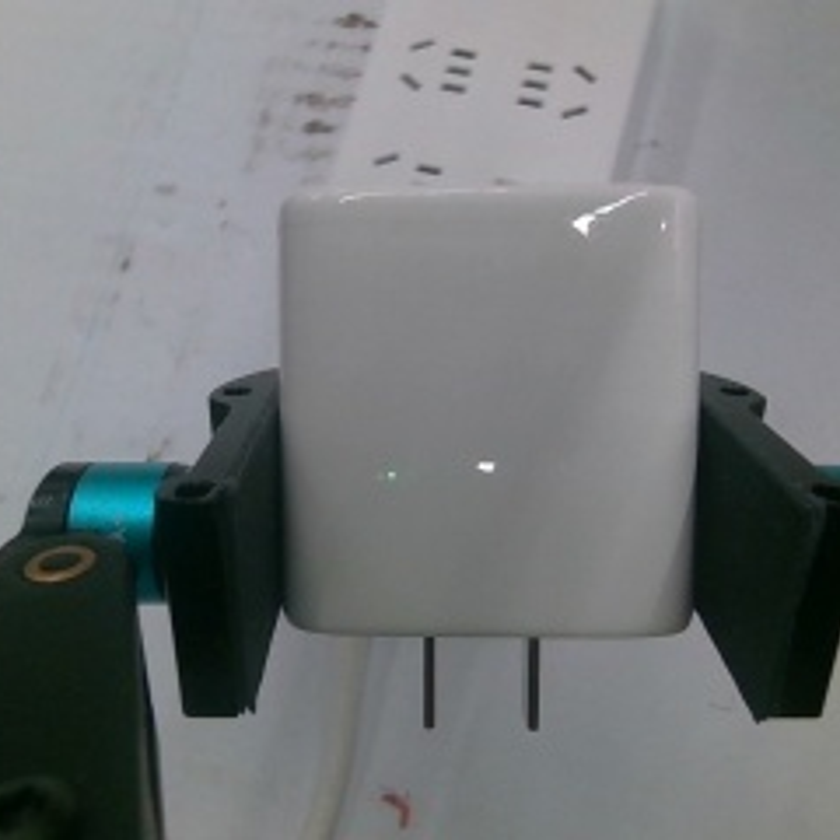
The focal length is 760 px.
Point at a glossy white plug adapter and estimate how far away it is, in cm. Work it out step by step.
Pixel: (488, 306)
Edge pixels: (488, 190), (488, 631)
Apparent span = 631 − 190 = 441 px
Physical span ≈ 5.2 cm
Depth = focal length × physical span / apparent span = 760 × 5.2 / 441 = 9.0 cm
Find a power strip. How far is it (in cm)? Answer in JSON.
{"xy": [505, 78], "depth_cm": 24.0}
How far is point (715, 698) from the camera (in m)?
0.221
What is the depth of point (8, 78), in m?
0.298
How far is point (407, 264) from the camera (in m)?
0.086
